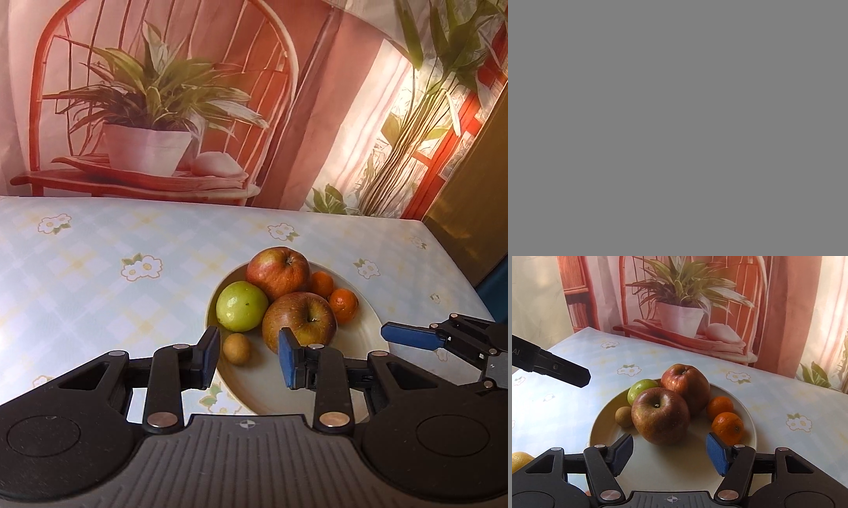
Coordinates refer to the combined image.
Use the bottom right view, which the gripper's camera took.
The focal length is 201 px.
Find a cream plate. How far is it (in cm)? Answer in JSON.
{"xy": [679, 466], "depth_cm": 21.4}
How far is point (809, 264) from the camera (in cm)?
27.0
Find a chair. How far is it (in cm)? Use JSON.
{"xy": [679, 341], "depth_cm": 54.9}
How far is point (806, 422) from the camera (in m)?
0.252
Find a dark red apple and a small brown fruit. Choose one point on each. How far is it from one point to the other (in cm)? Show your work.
Dark red apple: pixel (660, 416), depth ≈ 20.1 cm
Small brown fruit: pixel (624, 416), depth ≈ 25.2 cm
Offset in the image plane ≈ 5.0 cm
Depth offset = 25.2 - 20.1 = 5.1 cm
Total distance = √(offset in the image plane² + depth offset²) = √(5.0² + 5.1²) = 7.1 cm
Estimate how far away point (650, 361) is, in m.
0.397
